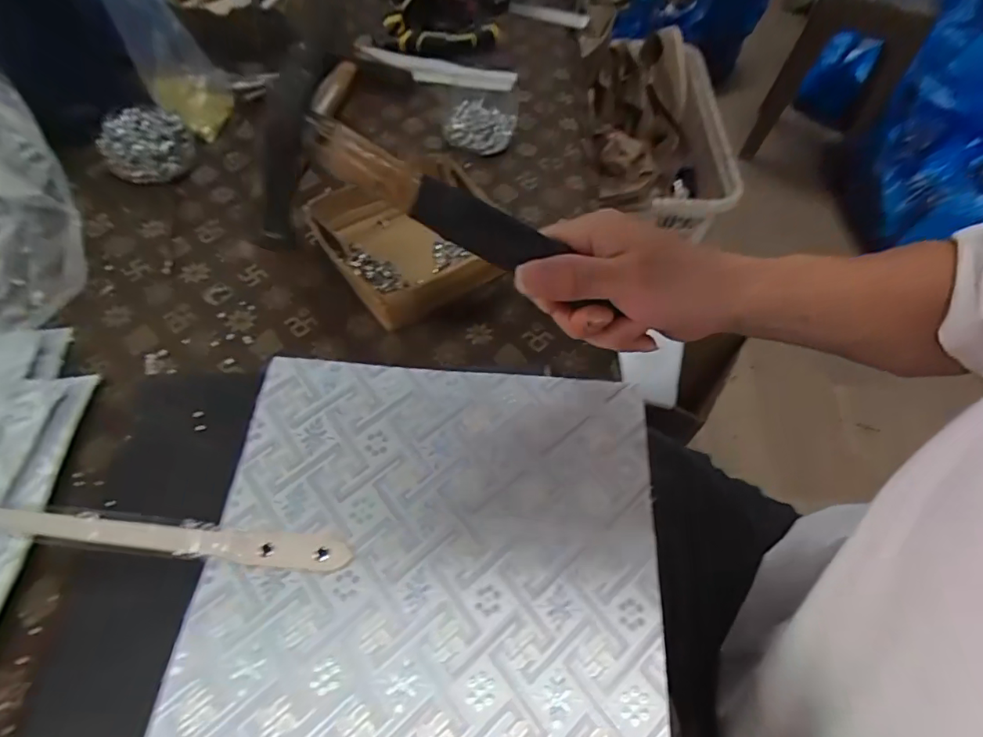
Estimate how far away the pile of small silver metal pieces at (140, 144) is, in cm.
46.6
